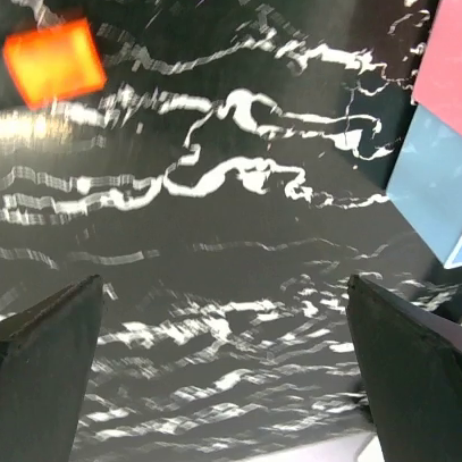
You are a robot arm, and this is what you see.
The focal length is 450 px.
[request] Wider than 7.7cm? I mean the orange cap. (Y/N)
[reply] N
